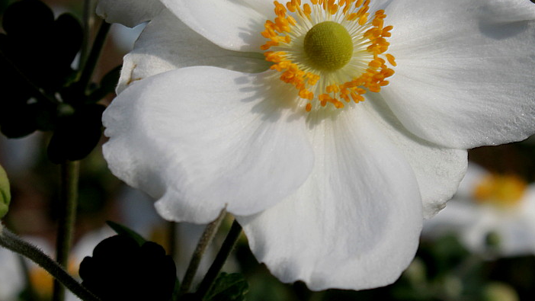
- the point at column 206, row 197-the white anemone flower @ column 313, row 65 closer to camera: point at column 206, row 197
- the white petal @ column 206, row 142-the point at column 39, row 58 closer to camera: white petal @ column 206, row 142
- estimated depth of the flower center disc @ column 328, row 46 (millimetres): 178
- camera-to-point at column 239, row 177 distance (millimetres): 163
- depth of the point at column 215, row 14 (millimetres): 174
